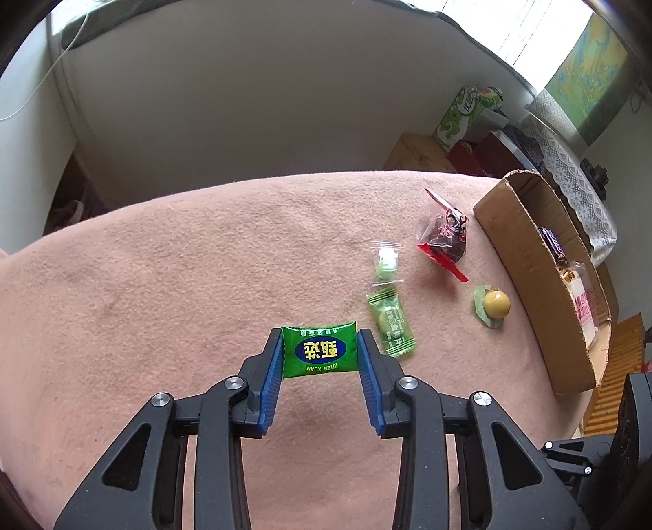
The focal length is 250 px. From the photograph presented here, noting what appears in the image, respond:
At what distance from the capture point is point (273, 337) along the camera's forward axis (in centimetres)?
11.0

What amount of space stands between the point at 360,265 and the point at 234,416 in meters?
0.139

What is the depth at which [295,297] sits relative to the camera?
16.2 centimetres

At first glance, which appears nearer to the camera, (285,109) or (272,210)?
(272,210)

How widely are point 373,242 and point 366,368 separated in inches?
4.53

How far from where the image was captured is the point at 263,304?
6.13 inches

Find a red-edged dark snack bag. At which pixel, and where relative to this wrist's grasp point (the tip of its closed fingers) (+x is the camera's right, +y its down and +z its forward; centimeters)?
[444,236], offset (9.9, -6.2, 5.1)

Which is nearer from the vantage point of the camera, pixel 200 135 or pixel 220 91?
pixel 220 91

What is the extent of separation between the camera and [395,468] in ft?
0.409

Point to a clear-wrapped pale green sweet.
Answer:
(386, 261)

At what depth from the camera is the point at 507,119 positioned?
1.933 feet

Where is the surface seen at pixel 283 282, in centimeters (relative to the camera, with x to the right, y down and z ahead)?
(-2.4, 0.8, 16.5)

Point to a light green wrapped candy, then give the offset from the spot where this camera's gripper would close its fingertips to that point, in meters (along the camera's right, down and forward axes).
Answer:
(391,324), offset (0.049, 0.002, 0.034)

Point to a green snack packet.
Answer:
[320,352]

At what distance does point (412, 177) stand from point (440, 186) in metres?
0.038

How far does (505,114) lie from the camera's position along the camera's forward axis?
26.46 inches

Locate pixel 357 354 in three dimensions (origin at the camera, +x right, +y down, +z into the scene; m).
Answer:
(0.017, 0.039, 0.111)

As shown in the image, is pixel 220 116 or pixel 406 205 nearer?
pixel 406 205

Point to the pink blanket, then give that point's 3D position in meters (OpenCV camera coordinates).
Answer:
[183, 285], at (-0.090, 0.010, 0.147)

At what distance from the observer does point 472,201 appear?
0.835 ft

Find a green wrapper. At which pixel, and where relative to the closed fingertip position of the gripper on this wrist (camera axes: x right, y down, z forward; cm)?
(481, 308), offset (14.4, -0.1, 6.0)

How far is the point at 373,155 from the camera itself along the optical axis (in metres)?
0.817

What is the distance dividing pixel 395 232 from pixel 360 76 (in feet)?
1.813
